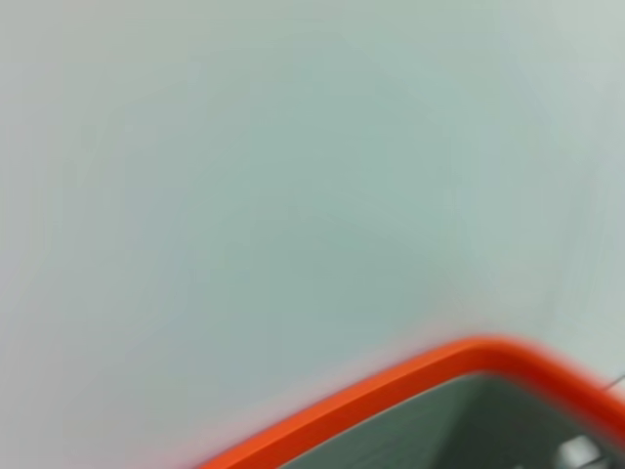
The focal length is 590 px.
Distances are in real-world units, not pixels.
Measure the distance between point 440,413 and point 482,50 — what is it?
0.764 feet

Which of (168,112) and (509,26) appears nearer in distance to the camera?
(168,112)

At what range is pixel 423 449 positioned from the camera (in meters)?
0.41

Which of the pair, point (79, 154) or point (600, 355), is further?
point (600, 355)

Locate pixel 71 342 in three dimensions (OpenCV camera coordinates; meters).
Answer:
(-0.097, 0.043, 0.249)

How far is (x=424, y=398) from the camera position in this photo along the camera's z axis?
385mm

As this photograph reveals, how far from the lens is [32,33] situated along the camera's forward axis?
0.19m

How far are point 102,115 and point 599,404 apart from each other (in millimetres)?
312

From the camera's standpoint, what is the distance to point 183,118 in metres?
0.23

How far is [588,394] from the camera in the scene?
1.168ft

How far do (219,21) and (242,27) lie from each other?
0.034 ft

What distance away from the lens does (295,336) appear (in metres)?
0.32

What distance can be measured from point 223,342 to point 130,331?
0.165 feet

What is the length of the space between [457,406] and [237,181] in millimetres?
237

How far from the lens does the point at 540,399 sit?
37.5 centimetres

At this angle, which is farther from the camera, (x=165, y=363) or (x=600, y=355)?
(x=600, y=355)

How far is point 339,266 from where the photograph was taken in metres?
0.32

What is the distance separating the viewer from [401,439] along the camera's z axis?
392 mm

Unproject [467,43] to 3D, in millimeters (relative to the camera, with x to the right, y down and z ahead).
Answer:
(81, -98, 302)

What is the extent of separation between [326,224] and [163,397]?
116 millimetres

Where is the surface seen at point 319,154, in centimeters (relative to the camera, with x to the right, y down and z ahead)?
(0.6, -3.9, 27.8)

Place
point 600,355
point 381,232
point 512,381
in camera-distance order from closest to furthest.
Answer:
1. point 381,232
2. point 512,381
3. point 600,355

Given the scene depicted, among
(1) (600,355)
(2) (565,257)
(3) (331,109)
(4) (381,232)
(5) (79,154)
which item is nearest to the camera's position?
(5) (79,154)
